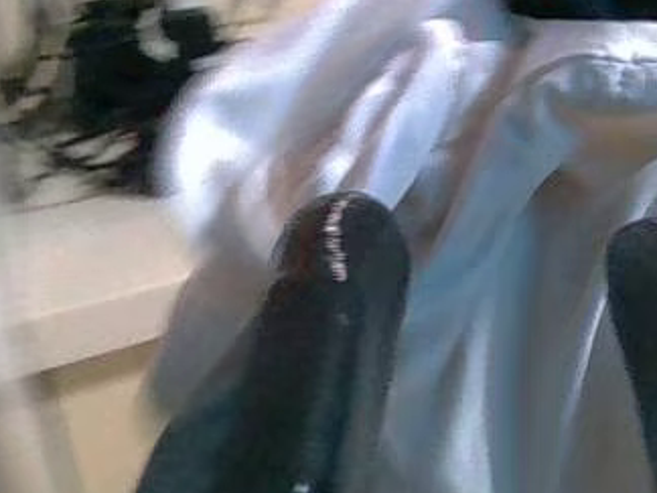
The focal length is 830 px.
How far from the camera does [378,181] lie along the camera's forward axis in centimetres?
15.9

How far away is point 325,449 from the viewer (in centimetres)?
6.3

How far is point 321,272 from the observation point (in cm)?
7.9

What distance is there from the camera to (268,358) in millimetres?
68

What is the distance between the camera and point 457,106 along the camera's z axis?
16.6 centimetres

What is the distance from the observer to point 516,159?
15.8cm
